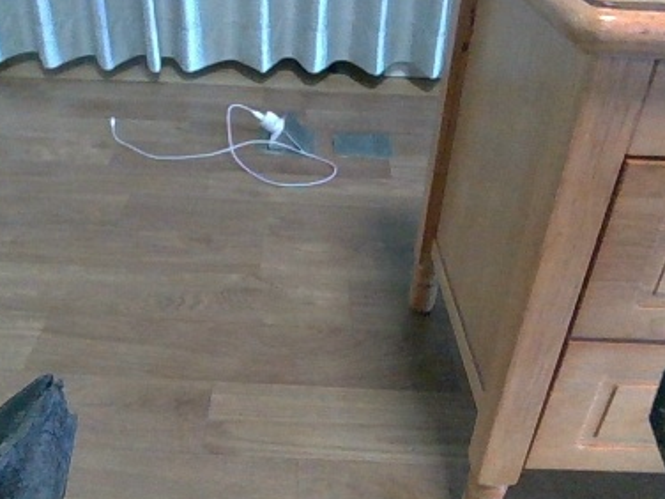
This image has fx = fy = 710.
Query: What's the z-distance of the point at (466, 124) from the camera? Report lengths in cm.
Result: 76.5 centimetres.
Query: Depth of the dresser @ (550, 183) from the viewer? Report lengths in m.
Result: 0.482 metres.
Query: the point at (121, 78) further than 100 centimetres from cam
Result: Yes.
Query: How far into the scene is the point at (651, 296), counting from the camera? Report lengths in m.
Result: 0.519 metres.
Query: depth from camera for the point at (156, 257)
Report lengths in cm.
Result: 107.0 centimetres.
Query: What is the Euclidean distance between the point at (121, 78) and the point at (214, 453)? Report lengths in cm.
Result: 119.3 centimetres.
